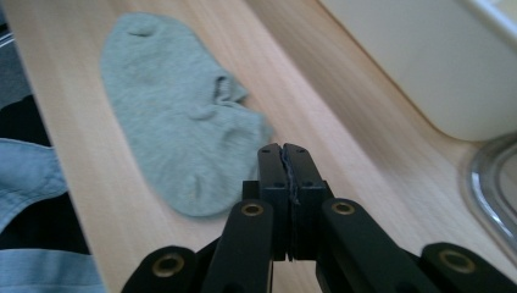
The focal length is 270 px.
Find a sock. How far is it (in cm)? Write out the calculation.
Position in the image: (196, 137)
Opposite edges: (132, 151), (223, 68)
Size in pixels = sqrt((223 - 132)**2 + (151 - 68)**2) = 123 px
Physical size ~ 8.4 cm
Depth = focal length * physical size / size in pixels = 270 * 8.4 / 123 = 18.4 cm
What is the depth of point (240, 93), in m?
0.180
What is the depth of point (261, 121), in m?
0.170
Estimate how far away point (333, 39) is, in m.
0.186
